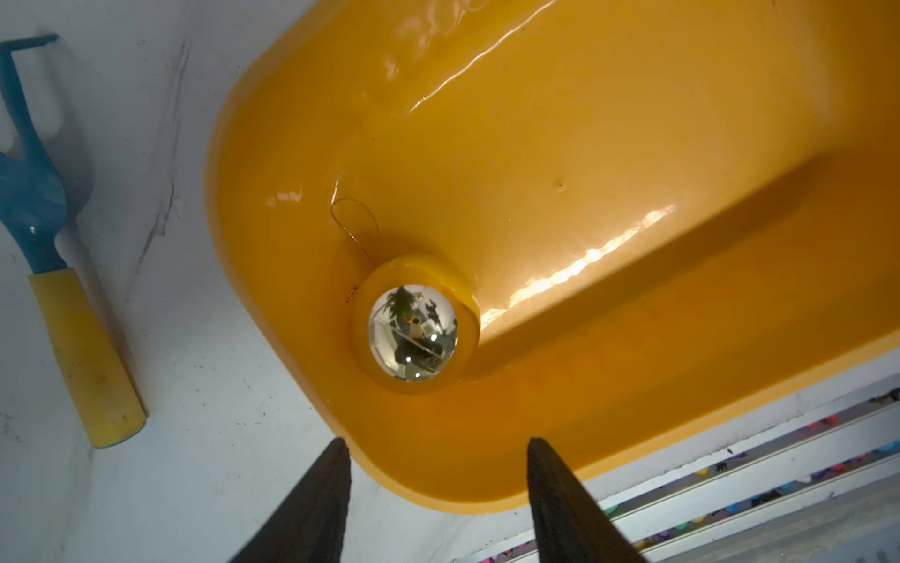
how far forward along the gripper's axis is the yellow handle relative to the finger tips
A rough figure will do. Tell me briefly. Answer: Roughly 3 inches.
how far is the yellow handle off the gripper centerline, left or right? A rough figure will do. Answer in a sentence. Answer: My estimate is 8 inches to the left.
